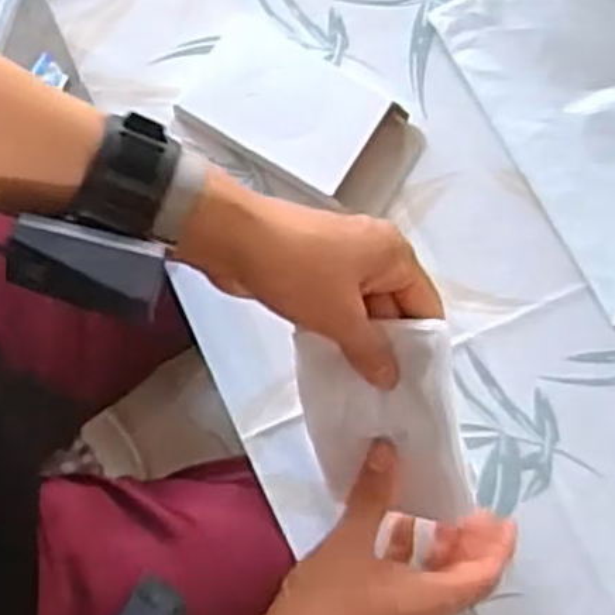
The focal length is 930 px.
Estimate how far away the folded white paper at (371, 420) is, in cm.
50.5
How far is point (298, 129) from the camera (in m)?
0.631
